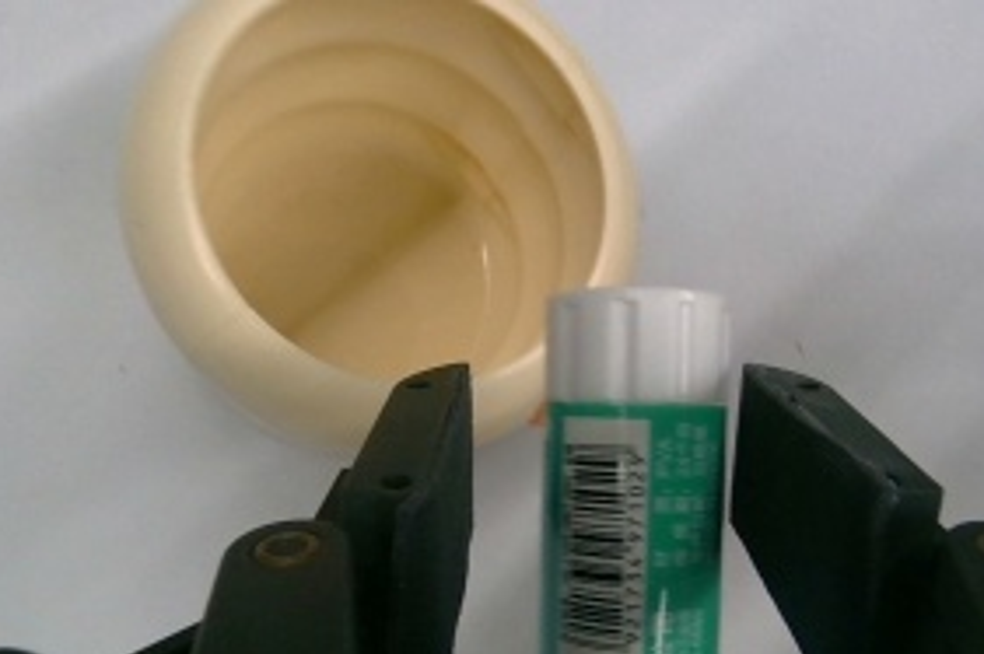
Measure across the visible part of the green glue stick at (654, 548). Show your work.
True size ≈ 2.2 cm
Edge pixels: (543, 545), (718, 550)
Size in pixels = √((718 − 543)² + (550 − 545)²) = 175 px
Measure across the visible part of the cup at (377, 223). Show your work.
True size ≈ 9.5 cm
Edge pixels: (124, 223), (635, 223)
Size in pixels = 635 − 124 = 511 px
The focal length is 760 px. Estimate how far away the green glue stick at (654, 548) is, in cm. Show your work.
Depth = focal length × true size / size in pixels = 760 × 2.2 / 175 = 9.6 cm
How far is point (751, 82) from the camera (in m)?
0.288
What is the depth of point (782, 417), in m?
0.095
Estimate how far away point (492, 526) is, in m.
0.247
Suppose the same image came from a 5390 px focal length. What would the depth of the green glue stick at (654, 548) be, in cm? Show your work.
Depth = focal length × true size / size in pixels = 5390 × 2.2 / 175 = 67.8 cm
